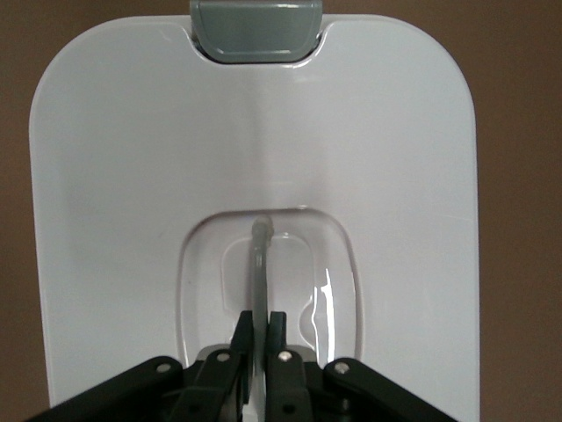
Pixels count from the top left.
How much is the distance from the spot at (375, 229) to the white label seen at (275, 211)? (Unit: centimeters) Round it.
no white label in view
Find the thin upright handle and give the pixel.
(260, 255)
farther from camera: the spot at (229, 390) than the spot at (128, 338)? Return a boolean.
false
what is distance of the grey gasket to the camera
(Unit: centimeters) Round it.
not in the image
